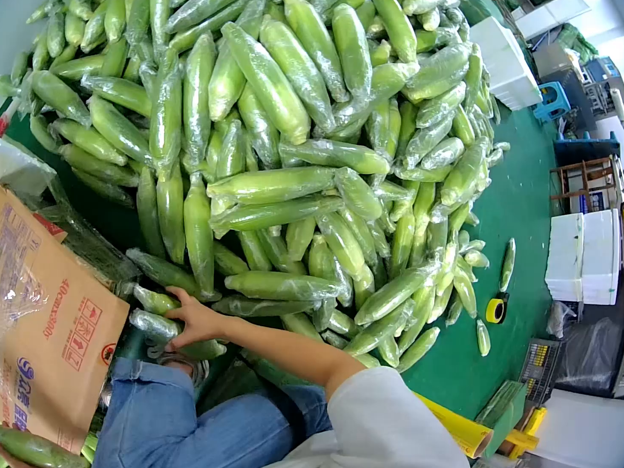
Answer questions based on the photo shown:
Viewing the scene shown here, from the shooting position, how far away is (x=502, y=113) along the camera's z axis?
4.277 feet

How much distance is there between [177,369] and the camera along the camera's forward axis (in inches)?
15.41

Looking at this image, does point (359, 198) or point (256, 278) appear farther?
point (256, 278)

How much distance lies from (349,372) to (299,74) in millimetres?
440

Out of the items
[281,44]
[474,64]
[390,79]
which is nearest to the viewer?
[281,44]

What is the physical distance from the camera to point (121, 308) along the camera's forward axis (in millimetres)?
259

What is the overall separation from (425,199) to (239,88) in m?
0.523

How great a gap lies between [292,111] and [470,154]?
476mm

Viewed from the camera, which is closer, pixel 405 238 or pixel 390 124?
pixel 390 124

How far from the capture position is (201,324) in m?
0.396

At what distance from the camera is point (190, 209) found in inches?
18.84

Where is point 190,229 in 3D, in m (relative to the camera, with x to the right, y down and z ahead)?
(-0.238, -0.009, 0.479)

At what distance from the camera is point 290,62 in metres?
0.351

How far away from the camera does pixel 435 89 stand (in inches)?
18.46

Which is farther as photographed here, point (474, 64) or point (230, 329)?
point (474, 64)

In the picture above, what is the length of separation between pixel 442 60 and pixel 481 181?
0.410 m

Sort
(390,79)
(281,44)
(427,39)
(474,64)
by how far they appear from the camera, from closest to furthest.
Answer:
1. (281,44)
2. (390,79)
3. (427,39)
4. (474,64)

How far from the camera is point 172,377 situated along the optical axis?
34.6 cm

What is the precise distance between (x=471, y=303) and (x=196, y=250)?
0.915 m

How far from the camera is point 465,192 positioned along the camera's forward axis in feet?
1.918

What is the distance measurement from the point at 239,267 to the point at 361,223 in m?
0.292

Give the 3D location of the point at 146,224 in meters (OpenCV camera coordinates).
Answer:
(-0.339, -0.020, 0.464)

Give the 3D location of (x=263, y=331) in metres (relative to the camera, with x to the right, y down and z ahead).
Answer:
(-0.071, 0.147, 0.370)
